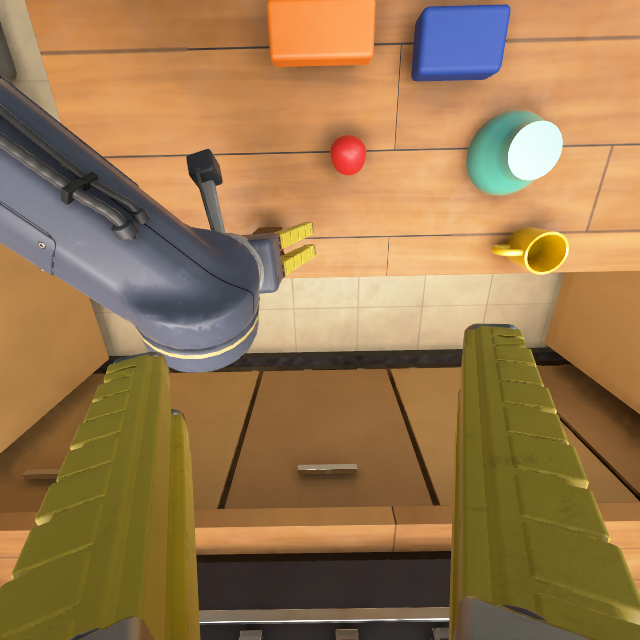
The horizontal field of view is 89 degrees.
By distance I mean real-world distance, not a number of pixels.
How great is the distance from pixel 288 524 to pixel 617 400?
136.5 cm

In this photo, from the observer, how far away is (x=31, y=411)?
1.10 metres

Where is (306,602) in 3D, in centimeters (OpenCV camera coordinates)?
(-2.9, 61.4, 70.7)

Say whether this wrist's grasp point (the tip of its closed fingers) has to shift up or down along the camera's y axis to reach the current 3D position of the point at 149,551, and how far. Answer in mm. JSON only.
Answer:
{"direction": "down", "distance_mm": 18}

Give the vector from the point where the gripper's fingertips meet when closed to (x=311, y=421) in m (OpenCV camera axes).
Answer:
(-0.030, 0.353, 1.074)

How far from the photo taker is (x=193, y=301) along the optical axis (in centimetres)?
19.9

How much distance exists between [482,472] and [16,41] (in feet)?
5.91

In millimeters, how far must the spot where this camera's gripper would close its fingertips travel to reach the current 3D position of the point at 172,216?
156

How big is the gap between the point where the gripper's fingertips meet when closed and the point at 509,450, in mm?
84

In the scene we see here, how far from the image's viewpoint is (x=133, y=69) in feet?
1.50

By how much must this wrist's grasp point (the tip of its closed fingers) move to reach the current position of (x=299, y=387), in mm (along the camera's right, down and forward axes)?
(-88, 267, 1272)

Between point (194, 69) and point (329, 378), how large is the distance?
3.965ft

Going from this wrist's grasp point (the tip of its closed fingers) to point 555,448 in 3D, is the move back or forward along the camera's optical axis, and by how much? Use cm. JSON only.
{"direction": "back", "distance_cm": 7.3}

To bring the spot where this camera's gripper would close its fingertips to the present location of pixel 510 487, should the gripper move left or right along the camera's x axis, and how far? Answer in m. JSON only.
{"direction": "right", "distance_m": 0.039}

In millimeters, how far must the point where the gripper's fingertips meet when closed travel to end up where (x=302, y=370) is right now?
1463

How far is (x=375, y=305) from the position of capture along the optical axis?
59.64 inches

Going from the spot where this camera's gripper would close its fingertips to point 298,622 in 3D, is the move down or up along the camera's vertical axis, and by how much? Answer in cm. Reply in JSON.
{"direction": "down", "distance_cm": 56.4}

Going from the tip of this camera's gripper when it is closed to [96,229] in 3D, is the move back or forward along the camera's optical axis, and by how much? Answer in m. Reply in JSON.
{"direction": "forward", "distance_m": 0.036}

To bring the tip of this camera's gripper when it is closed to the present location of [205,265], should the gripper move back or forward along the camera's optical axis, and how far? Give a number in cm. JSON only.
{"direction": "forward", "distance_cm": 6.6}

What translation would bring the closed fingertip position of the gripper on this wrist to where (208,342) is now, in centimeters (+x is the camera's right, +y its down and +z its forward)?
(-7.0, -1.2, 6.4)
